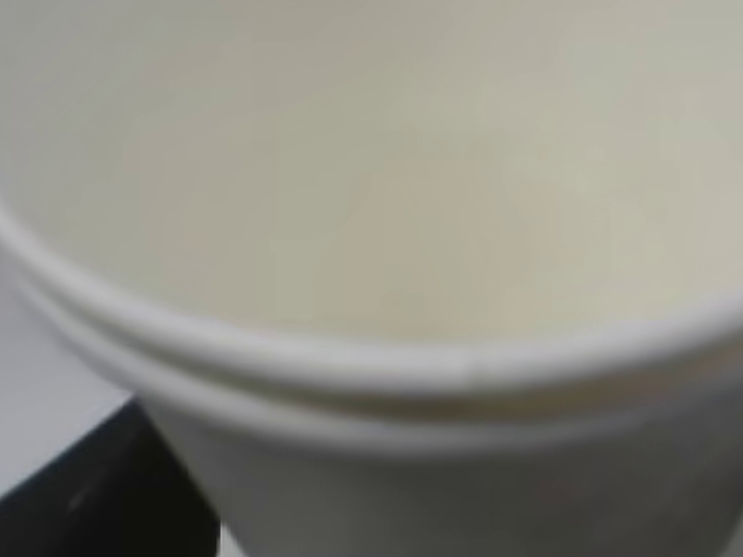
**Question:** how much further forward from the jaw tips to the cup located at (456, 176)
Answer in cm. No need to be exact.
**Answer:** 2 cm

